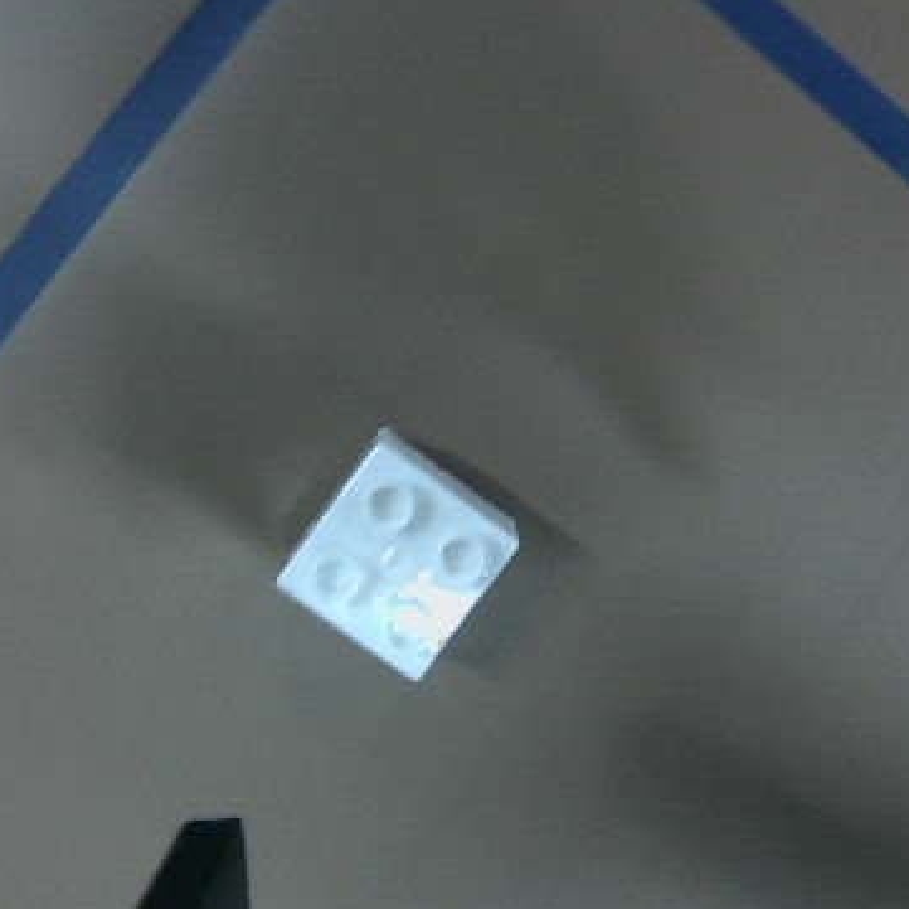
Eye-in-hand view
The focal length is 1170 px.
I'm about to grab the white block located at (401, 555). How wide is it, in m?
0.032 meters
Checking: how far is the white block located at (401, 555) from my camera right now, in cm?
21.2 centimeters
